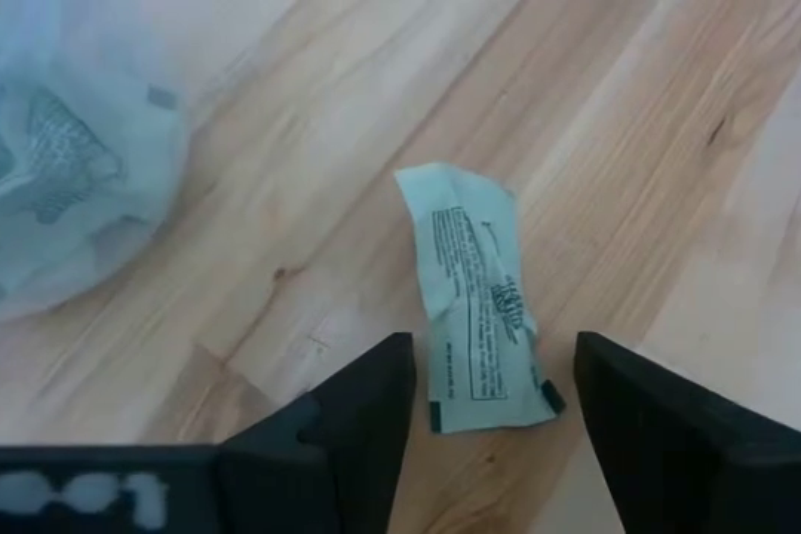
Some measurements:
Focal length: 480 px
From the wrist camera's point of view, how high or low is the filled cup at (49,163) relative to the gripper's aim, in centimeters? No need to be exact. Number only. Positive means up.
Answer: 4
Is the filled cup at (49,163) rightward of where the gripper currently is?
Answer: nope
